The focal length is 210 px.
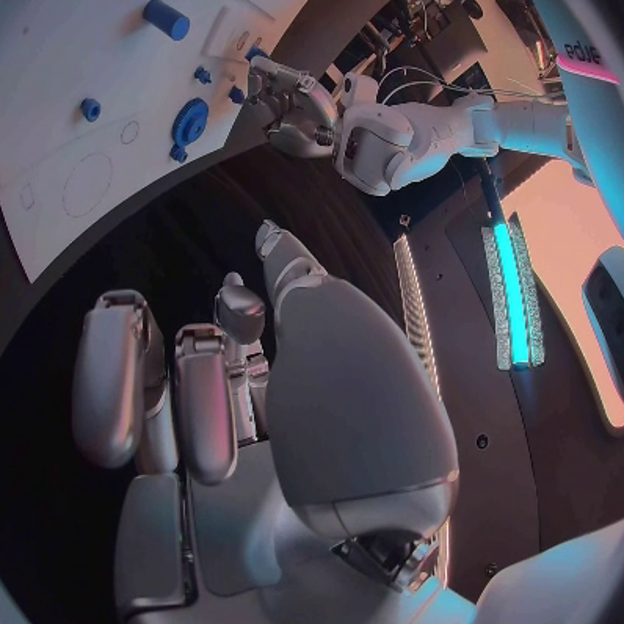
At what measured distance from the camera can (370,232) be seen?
2429mm

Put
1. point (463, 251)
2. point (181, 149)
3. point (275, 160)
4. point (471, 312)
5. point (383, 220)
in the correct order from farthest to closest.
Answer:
point (383, 220), point (463, 251), point (471, 312), point (275, 160), point (181, 149)

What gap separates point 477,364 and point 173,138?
1789mm

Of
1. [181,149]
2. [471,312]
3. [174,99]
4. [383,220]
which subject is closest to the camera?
[174,99]

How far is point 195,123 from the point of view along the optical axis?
0.688 feet

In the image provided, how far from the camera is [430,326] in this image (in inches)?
70.14

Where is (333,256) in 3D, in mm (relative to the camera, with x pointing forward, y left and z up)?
(1279, -131, 272)

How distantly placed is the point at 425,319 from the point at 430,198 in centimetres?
178.1

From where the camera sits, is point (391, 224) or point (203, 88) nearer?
point (203, 88)

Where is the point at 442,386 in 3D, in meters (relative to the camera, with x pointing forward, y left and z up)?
(1.382, -0.978, -0.436)

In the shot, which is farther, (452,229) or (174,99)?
(452,229)

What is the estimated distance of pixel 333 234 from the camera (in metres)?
1.425

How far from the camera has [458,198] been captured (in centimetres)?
238.3

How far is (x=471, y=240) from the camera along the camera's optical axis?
1.868 meters

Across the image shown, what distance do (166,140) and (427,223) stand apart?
3237mm

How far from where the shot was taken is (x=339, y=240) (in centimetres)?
146.6

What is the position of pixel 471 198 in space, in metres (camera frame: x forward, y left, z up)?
(2.160, -2.057, 1.153)

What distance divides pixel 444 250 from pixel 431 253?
7.04 inches

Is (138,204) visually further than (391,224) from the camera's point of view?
No

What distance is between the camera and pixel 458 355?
4.622 feet

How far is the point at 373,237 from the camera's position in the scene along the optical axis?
8.123 ft

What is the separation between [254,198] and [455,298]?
179.5 cm

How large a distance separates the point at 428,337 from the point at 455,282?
0.533 meters
